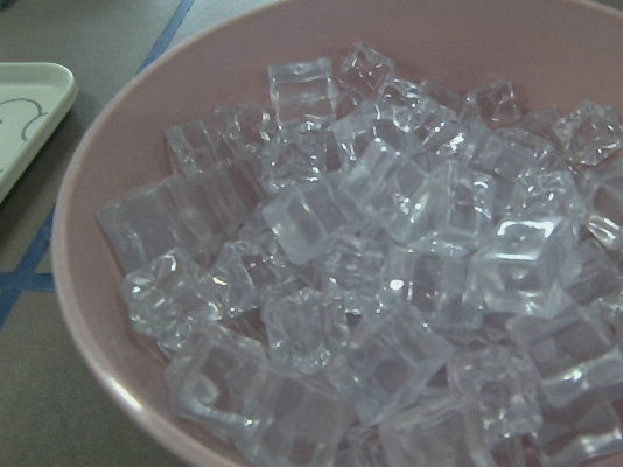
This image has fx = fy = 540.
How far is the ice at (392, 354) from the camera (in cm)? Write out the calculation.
Real size: about 2.9 cm
Opposite edges: (349, 397), (425, 323)
Apparent size = sqrt((425 - 349)^2 + (397 - 323)^2) = 106 px
Depth = focal length * real size / apparent size = 540 * 2.9 / 106 = 14.8 cm
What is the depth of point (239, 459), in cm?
11.4
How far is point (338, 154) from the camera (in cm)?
20.6
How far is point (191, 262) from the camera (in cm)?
16.0
